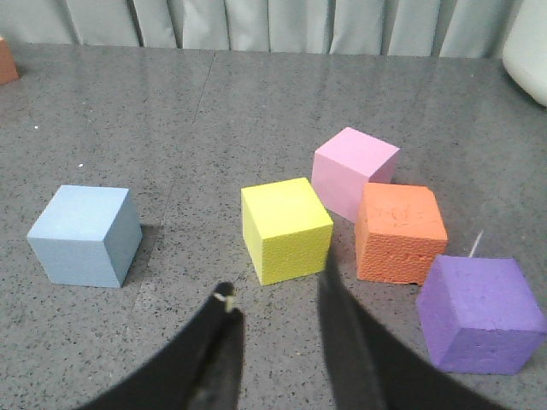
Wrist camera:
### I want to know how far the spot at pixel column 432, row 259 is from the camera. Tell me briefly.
0.336 meters.

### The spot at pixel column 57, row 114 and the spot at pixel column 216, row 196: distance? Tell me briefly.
Looks like 0.269 meters.

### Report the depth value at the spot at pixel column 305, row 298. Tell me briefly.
0.349 meters.

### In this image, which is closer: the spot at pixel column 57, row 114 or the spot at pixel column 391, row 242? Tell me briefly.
The spot at pixel column 391, row 242 is closer to the camera.

